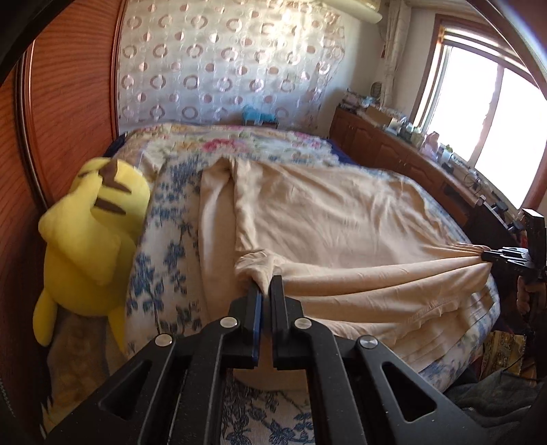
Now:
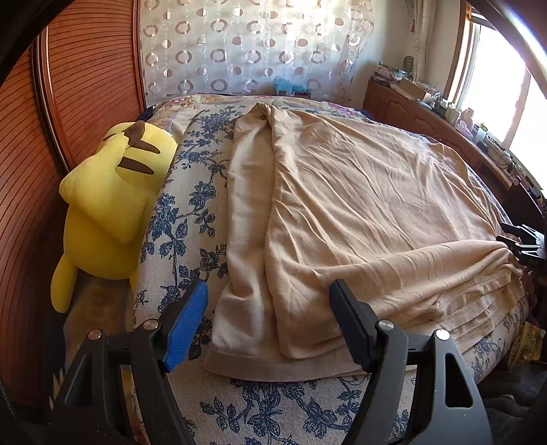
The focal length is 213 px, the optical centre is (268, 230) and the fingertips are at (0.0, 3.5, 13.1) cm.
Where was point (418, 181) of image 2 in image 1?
[371, 225]
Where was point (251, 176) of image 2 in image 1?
[215, 238]
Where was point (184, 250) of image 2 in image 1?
[162, 307]
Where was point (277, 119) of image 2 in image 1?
[239, 175]
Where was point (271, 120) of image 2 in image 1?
[234, 175]
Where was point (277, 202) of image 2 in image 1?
[237, 268]
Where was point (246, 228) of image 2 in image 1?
[212, 289]
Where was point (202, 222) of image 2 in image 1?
[175, 282]
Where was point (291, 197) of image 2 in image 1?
[248, 263]
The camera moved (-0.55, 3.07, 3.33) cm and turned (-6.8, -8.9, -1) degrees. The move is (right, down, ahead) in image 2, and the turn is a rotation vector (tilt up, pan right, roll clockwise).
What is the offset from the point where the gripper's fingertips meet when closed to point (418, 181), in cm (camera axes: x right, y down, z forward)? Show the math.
Match in image 1: (371, 225)
Lens distortion: too large to triangulate
Depth by eye ≈ 23.2 cm
Right of the camera ≈ 20.6 cm
Down from the camera ≈ -6.7 cm
Offset = (right, down, depth) − fingertips = (20.6, -6.7, 23.2) − (0.0, 3.5, 13.1) = (20.6, -10.2, 10.1) cm
Between the fingers? no
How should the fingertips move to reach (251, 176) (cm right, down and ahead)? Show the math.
Match in image 1: (215, 238)
Lens distortion: small
With the camera's turn undone = (215, 238) rotated by (6.8, 8.9, 1) degrees = (249, 212)
Disparity in y = 212 − 176 = 36 px
Pixels from centre = 212 − 230 = -18 px
Depth = (focal length × move down − pixels from centre × move ahead) ÷ disparity = (213 × 3.07 − (-18) × 3.33) ÷ 36 = (653.91 − (-59.94)) ÷ 36 = 713.85 ÷ 36 = 19.8 cm
Right of the camera = (x − centre x) × depth ÷ focal length = (251 − 268) × 19.8 ÷ 213 = -1.6 cm
Down from the camera = (y − centre y) × depth ÷ focal length = (176 − 230) × 19.8 ÷ 213 = -5.0 cm
Offset = (right, down, depth) − fingertips = (-1.6, -5.0, 19.8) − (0.0, 3.5, 13.1) = (-1.6, -8.5, 6.7) cm
Between the fingers? no
